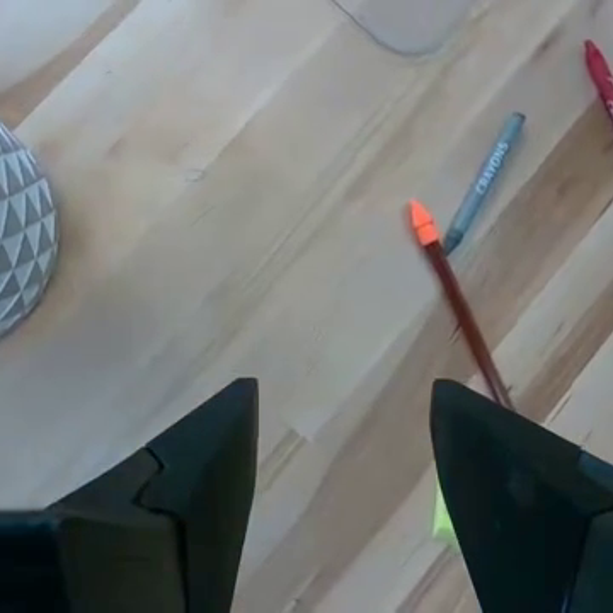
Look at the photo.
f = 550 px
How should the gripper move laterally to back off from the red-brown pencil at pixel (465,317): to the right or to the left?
left
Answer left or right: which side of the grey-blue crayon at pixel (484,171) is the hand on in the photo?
left
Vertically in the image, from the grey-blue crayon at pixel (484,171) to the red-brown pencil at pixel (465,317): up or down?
down
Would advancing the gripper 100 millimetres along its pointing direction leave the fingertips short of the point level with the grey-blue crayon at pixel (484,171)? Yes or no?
yes
